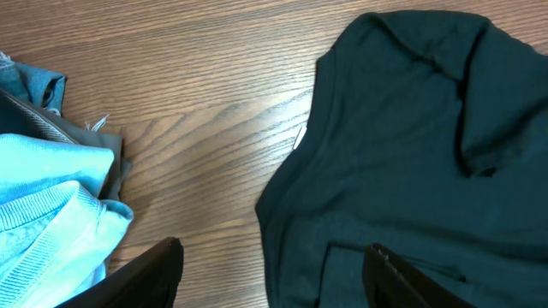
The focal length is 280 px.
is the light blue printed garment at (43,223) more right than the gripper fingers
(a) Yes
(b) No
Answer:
b
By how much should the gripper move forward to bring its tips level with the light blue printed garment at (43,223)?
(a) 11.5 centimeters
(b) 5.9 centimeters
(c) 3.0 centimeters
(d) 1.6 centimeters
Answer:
b
